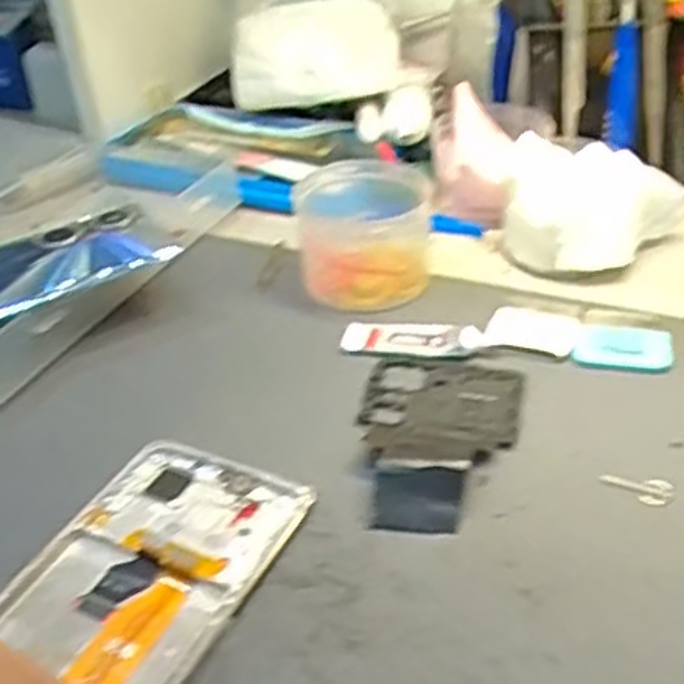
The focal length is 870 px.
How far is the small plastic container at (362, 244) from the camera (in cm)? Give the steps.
Opposite edges: (362, 159), (362, 311)
Real size ≈ 7.4 cm
Apparent size = 311 - 159 = 152 px
Distance from the camera = focal length × real size / apparent size = 870 × 7.4 / 152 = 42.4 cm
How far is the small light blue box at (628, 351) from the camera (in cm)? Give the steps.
Opposite edges: (574, 344), (674, 353)
Real size ≈ 4.3 cm
Apparent size = √((674 - 574)² + (353 - 344)²) = 100 px
Distance from the camera = focal length × real size / apparent size = 870 × 4.3 / 100 = 37.4 cm
